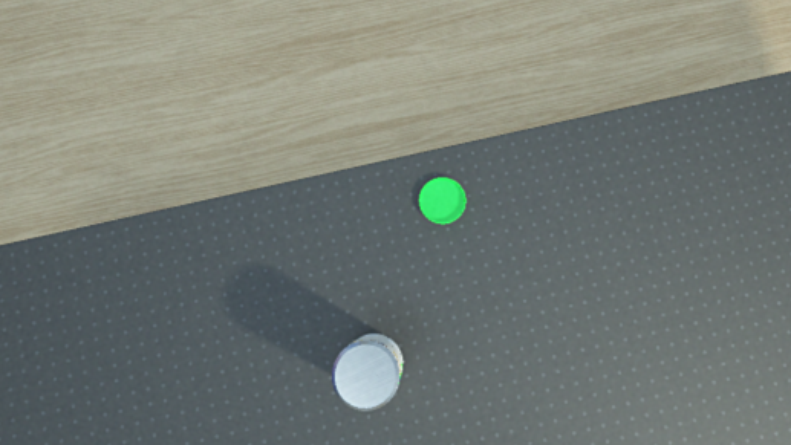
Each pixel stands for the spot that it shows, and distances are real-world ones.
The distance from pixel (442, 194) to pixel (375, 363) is 246 millimeters.
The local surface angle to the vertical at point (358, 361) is 90°.
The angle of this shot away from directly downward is 8°.
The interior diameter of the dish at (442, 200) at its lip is 59 millimeters.
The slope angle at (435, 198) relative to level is 0°.
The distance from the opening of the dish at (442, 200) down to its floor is 7 millimeters.
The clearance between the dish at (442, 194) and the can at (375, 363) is 161 millimeters.
